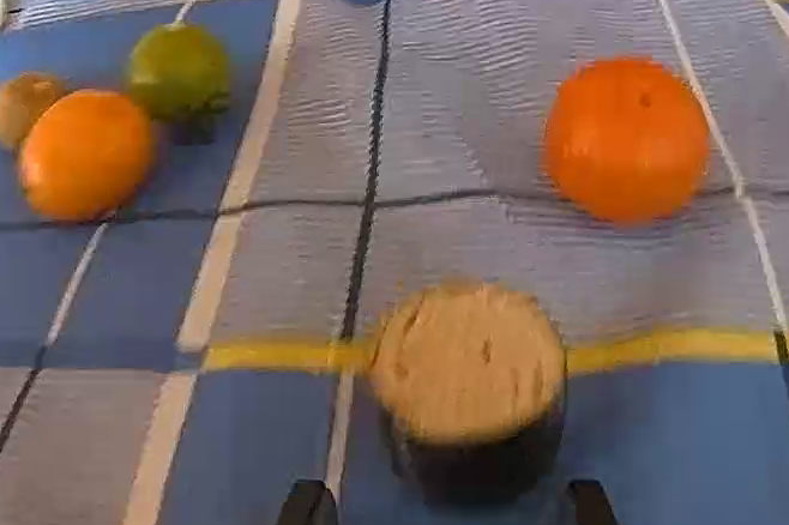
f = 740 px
Operator: If every pixel's x is replaced by the image width minus x, which side of the green fruit at (180, 68) does the cut eggplant stub at (471, 406) land on, left or right?
Robot: Left
Operator: Looking from the camera, where would a wedge on the cut eggplant stub at (471, 406) stop it from drifting sideways into the orange at (622, 154), left or right?
Robot: Right
Operator: Suppose the picture is mirrored left-to-right. Is the green fruit at (180, 68) then to the left or right of the orange at (622, 154)?
Robot: Right
Operator: Suppose a haze effect is added that grows stronger toward the top of the picture; which of the green fruit at (180, 68) or the orange at (622, 154) looks hazier?
Robot: The green fruit
Operator: Starting from the middle of the photo, should the arm slide right or left to touch the kiwi at (24, 107)?
Robot: Left
Operator: A shout from the camera bounces off each object. Which of the kiwi at (24, 107) or the cut eggplant stub at (471, 406) sends its echo back quicker?
Robot: The cut eggplant stub
